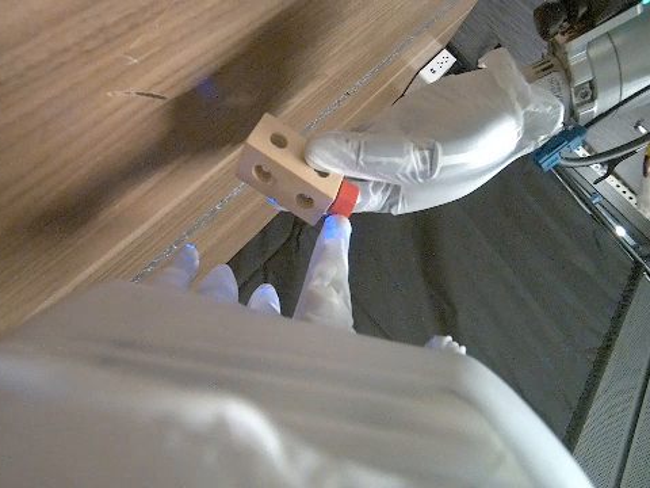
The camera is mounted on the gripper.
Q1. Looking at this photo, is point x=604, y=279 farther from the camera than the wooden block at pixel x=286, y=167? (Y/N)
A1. Y.

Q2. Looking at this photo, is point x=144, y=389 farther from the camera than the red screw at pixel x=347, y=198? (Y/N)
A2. N.

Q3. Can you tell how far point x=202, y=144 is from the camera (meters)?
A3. Approx. 0.234m.

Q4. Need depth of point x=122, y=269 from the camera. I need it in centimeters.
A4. Approx. 26.4cm.

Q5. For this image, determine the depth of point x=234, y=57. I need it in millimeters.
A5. Approx. 199mm.

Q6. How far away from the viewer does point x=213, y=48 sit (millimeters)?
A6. Approx. 177mm.

